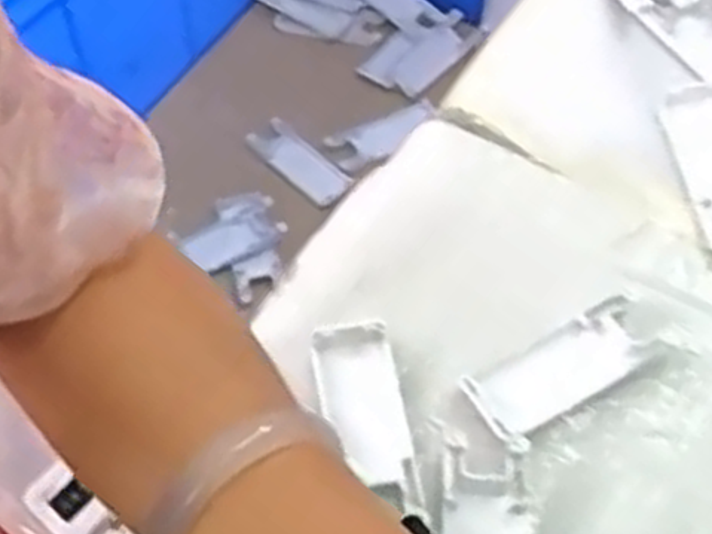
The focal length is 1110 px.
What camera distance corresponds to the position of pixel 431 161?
0.640 m

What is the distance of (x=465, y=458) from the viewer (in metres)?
0.533

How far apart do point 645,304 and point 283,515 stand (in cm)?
29.6

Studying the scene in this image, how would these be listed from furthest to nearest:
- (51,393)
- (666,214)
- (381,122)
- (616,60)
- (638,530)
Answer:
(381,122) → (616,60) → (666,214) → (638,530) → (51,393)

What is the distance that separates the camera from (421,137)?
2.132 feet

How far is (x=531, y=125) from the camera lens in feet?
2.128

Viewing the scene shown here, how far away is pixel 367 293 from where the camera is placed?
0.585 m

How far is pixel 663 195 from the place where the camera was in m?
0.614

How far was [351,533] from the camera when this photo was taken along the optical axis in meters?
0.345

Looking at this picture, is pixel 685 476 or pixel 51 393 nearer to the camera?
pixel 51 393

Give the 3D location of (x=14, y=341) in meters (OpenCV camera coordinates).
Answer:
(-0.118, 0.026, 0.380)

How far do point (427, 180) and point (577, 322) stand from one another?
0.121 metres

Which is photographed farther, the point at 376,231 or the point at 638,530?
the point at 376,231

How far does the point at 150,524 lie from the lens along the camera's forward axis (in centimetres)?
36.5

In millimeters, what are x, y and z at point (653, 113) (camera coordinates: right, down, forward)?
(169, -88, 643)

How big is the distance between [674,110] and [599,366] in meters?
0.169

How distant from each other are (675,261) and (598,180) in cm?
6.2

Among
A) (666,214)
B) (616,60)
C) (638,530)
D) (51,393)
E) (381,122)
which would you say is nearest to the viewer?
(51,393)

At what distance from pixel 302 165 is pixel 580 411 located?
478mm

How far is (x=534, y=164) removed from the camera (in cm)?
63.5

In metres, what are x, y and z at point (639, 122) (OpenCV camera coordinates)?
(0.161, -0.082, 0.641)

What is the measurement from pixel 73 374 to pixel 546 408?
26.0 centimetres

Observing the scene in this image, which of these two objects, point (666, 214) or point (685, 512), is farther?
point (666, 214)
